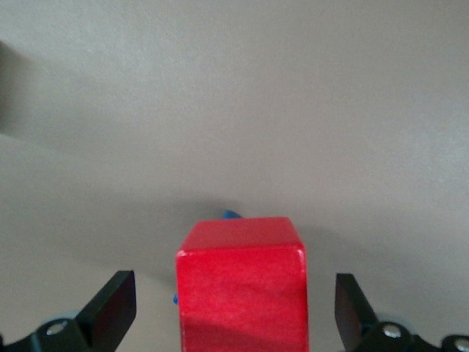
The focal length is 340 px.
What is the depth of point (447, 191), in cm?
23.0
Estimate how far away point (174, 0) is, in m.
0.219
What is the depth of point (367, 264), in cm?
23.2
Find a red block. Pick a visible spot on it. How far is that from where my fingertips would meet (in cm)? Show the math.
Where the fingertips would meet: pixel (238, 281), depth ≈ 16.4 cm
Red block: pixel (240, 266), depth ≈ 13.3 cm
Ahead = object depth - fingertip depth = 13.3 - 16.4 = -3.1 cm
Right of the fingertips ≈ 0.3 cm
Down from the fingertips ≈ -1.7 cm
Straight-line distance = √(ahead² + right² + down²) = √((-3.1)² + 0.3² + (-1.7)²) = 3.5 cm
